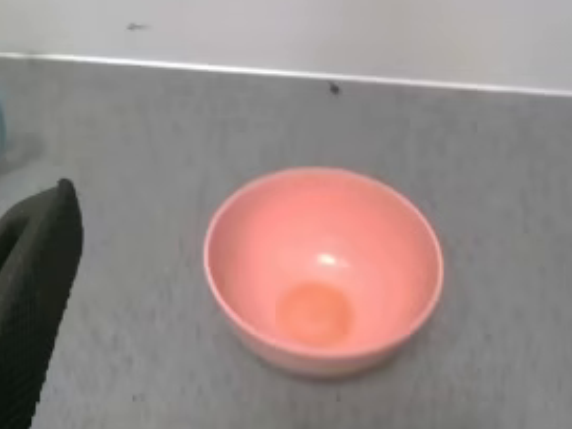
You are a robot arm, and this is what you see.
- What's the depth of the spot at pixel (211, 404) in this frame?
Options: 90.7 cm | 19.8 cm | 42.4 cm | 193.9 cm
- 42.4 cm
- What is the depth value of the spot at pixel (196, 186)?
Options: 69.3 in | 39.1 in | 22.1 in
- 22.1 in
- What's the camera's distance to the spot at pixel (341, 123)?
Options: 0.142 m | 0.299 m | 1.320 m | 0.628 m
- 0.628 m
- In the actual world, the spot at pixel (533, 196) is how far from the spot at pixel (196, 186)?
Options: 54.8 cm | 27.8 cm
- 27.8 cm
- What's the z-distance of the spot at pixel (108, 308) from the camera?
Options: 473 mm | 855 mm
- 473 mm
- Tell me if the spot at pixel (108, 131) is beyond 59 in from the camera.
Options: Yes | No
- No
